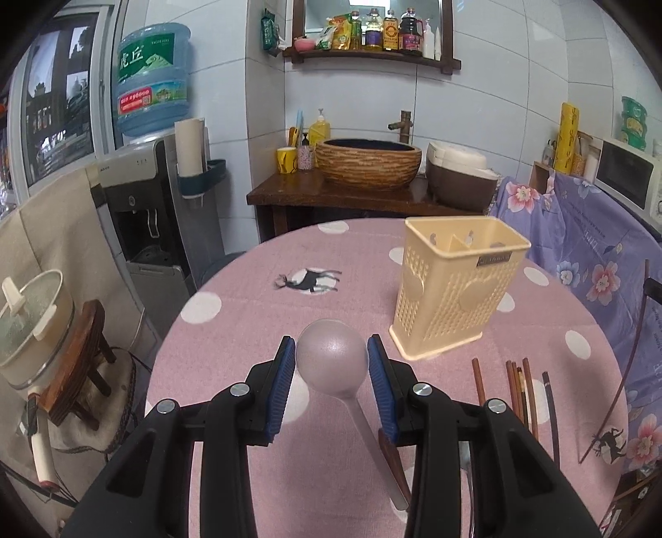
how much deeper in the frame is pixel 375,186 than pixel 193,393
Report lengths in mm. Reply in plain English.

Roughly 522 mm.

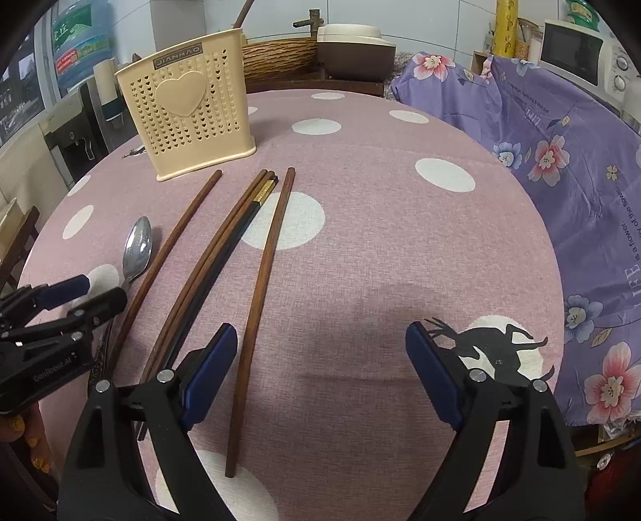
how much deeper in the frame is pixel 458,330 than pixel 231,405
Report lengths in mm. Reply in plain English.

Roughly 22 mm.

